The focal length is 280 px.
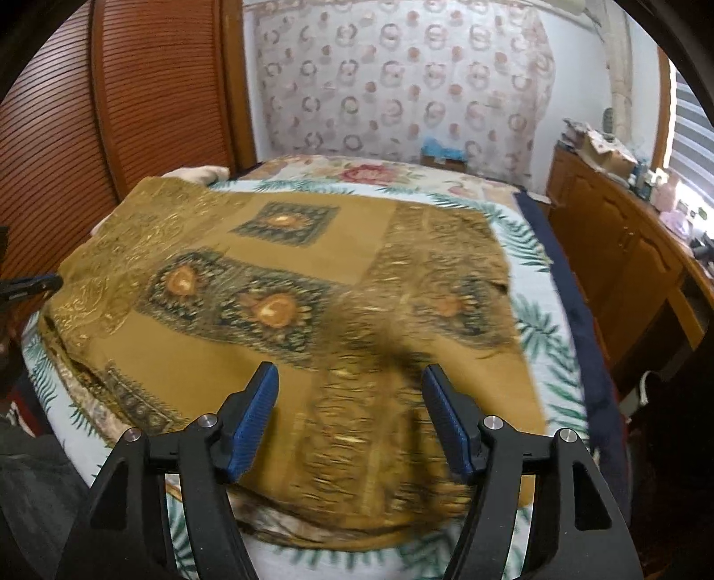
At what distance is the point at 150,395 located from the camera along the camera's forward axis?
13.0 centimetres

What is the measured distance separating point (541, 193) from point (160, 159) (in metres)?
2.39

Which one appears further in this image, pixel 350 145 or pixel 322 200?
pixel 350 145

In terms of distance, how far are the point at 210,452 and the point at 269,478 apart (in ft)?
0.18

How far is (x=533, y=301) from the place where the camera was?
200 millimetres

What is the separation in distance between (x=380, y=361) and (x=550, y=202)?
2158 mm

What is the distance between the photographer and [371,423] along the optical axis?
130 mm

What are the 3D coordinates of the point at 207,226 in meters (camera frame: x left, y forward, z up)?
(0.166, 0.288, 0.082)

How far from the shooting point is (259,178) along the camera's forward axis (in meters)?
1.16

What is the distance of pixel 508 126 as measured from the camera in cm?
141.9

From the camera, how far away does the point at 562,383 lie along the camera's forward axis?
14.0cm

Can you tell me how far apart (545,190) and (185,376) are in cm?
234.2

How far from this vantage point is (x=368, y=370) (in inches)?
5.88

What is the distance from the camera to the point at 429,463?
0.11 meters

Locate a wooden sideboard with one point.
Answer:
(625,250)

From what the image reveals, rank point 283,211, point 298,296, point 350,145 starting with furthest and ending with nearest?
point 350,145 > point 283,211 > point 298,296

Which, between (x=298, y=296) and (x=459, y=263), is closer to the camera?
(x=298, y=296)

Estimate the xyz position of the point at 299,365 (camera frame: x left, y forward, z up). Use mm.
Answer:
(29, 155, -40)
